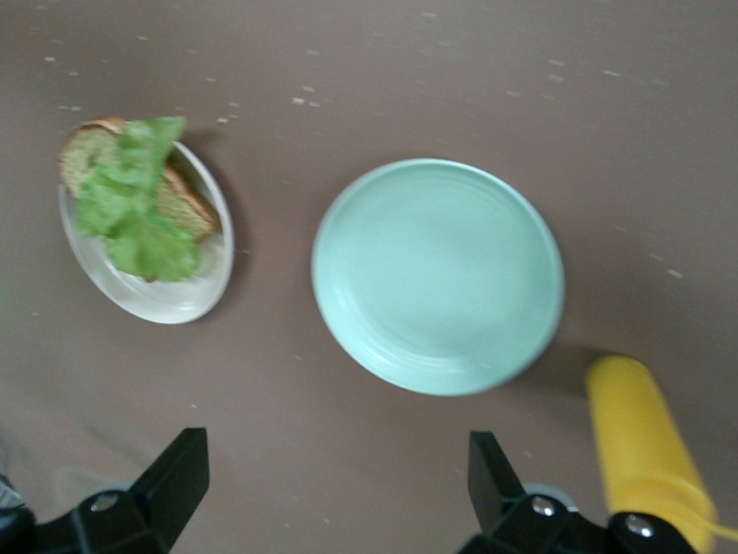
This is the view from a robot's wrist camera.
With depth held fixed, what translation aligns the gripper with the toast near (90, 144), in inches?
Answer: 9.3 in left, 6.0 in up.
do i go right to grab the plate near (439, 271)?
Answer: Yes.
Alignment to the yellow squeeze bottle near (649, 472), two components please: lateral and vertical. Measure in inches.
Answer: 6.4 in right, 2.1 in down.
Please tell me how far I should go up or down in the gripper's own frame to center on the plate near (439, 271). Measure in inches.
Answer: 1.6 in up.
